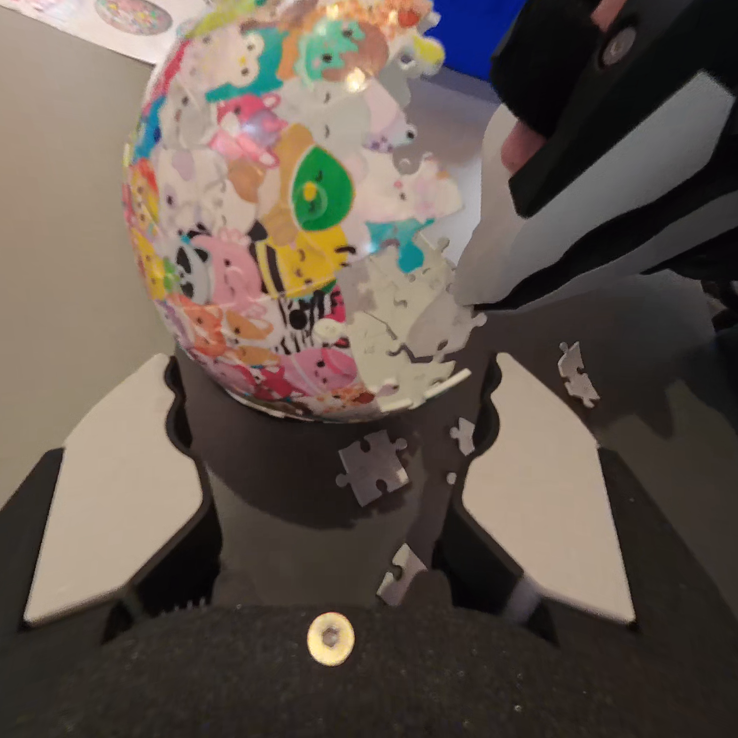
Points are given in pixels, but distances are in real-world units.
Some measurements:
A straight line from point (282,529) to point (47,417) would be 97 mm long.
Between point (47,417) and point (411,288), the one more in the foreground is point (411,288).
In this image, the depth of point (399,500) is roughly 172 mm.
Along the camera's viewing axis, point (462,495) is 74 mm out.
Looking through the camera, point (585,508) is about 74 mm away.
Point (316,566) appears at a camera distance of 146 mm.
Measured in 3D, the distance from point (585,508) to point (316,566) is 108 mm.
The distance between the lens and point (282,529) is 146 mm.
